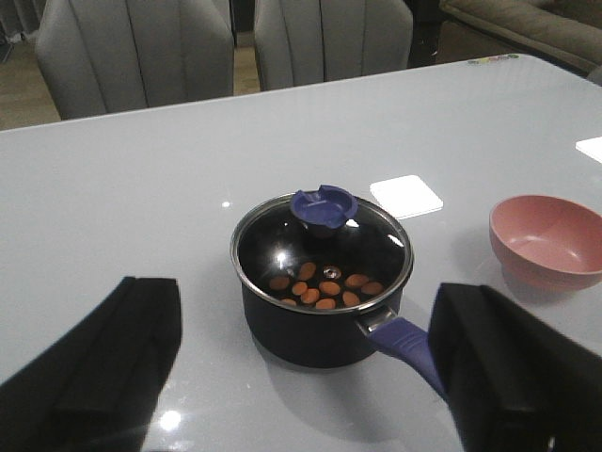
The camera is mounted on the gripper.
[request] In this picture, how far from the camera is the surface at 136,253?
[reply] 55.0 centimeters
[request] what depth is the surface at 464,24 at
[reply] 166.0 centimeters
[request] The surface at 297,108 nearer to the lens than the surface at 320,69? Return a boolean.
[reply] True
